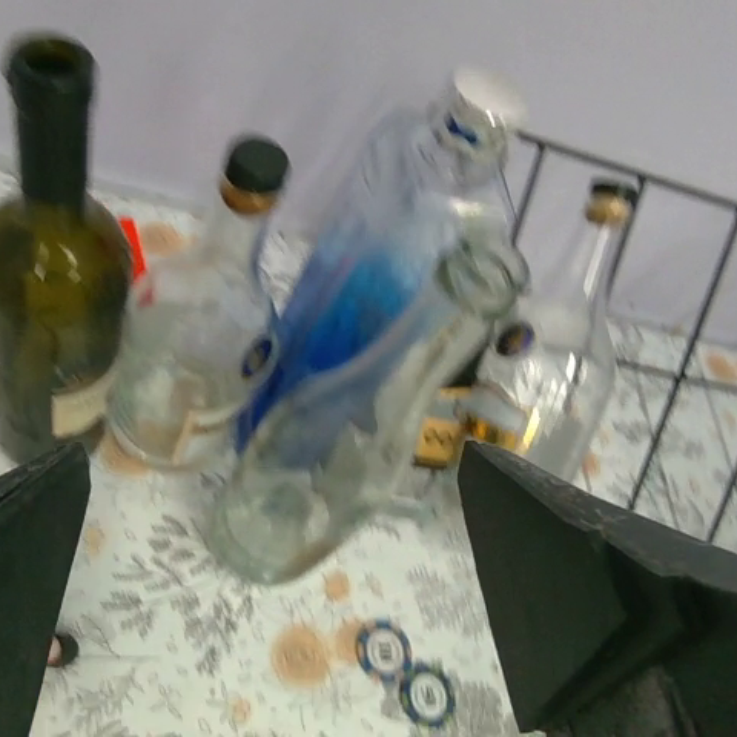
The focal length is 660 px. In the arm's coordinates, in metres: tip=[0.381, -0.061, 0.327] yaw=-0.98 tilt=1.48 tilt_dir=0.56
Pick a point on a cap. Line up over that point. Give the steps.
Cap: at (255, 169)
Going straight down, the gripper lands at: (126, 685)
Offset right in the picture ~ 0.005 m
Offset up in the picture ~ 0.163 m
Picture right, in the arm's axes = (cos(yaw), sin(yaw)) = (cos(-0.98), sin(-0.98)) = (0.557, -0.830)
Picture up, in the arm's axes = (-sin(yaw), cos(yaw)) = (0.830, 0.557)
Move = offset right * picture right + offset up * picture up = 0.005 * (0.557, -0.830) + 0.163 * (0.830, 0.557) = (0.138, 0.087) m
Goal = tip + move = (0.381, -0.061) + (0.138, 0.087) = (0.519, 0.026) m
Distance to move = sqrt(0.138**2 + 0.087**2) = 0.163 m
Lined up already (within 0.02 m)? 0.163 >= 0.02, so no
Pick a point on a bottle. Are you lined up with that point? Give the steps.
Bottle: at (52, 260)
Going straight down, the gripper lands at: (126, 685)
Offset right in the picture ~ -0.071 m
Offset up in the picture ~ 0.136 m
Picture right, in the arm's axes = (cos(yaw), sin(yaw)) = (cos(-0.98), sin(-0.98)) = (0.557, -0.830)
Picture up, in the arm's axes = (-sin(yaw), cos(yaw)) = (0.830, 0.557)
Move = offset right * picture right + offset up * picture up = -0.071 * (0.557, -0.830) + 0.136 * (0.830, 0.557) = (0.073, 0.135) m
Goal = tip + move = (0.381, -0.061) + (0.073, 0.135) = (0.454, 0.074) m
Distance to move = sqrt(0.073**2 + 0.135**2) = 0.153 m
Lined up (within 0.02 m)? 0.153 >= 0.02, so no
